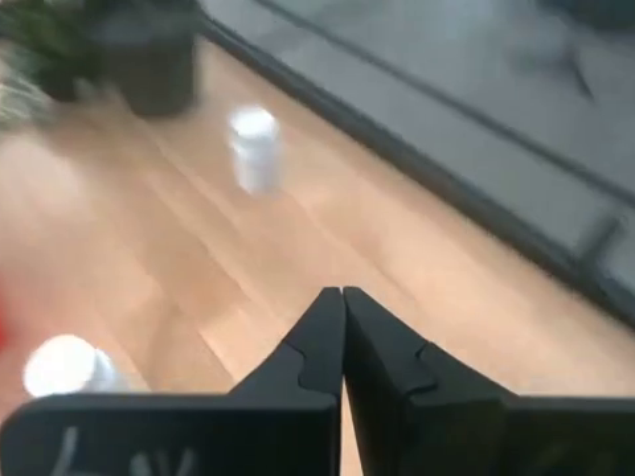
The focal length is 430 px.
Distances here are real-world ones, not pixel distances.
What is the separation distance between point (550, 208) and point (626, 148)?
0.513 metres

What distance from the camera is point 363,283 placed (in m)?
0.352

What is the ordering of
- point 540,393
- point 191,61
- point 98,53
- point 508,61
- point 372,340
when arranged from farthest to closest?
1. point 508,61
2. point 191,61
3. point 98,53
4. point 540,393
5. point 372,340

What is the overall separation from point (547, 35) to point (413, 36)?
2.259ft

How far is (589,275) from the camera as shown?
1.116 ft

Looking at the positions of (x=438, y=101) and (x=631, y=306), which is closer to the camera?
(x=631, y=306)

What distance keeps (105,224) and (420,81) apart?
1.835 meters

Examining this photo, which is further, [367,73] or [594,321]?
[367,73]

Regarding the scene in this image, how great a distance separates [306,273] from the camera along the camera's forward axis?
356 millimetres

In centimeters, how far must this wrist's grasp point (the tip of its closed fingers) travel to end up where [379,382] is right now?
4.1

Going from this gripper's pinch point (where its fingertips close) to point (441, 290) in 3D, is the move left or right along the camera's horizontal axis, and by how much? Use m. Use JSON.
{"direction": "right", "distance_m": 0.094}

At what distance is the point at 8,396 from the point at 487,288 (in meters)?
0.362

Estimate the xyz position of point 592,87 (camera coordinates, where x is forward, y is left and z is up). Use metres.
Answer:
(1.935, -1.205, 0.661)

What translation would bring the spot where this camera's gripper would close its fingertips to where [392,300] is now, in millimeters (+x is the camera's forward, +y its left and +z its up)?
(234, -54, -31)

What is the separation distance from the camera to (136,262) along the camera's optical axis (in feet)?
1.154

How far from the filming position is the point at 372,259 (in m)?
0.366

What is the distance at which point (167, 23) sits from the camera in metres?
0.422

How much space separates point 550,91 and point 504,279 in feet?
6.227

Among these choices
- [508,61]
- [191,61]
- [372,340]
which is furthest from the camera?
[508,61]

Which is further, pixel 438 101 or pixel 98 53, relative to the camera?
pixel 438 101

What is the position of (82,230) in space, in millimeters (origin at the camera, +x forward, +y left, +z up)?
(367, 207, 6)

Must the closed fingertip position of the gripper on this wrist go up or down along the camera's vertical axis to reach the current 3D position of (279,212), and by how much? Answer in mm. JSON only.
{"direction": "up", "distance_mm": 42}

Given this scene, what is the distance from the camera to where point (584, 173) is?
63.63 inches

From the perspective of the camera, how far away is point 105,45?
37.4cm

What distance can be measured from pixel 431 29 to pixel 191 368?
234.0cm

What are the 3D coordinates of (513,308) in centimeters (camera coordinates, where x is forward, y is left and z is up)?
(34.4, -15.4, -5.6)

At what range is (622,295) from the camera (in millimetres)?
336
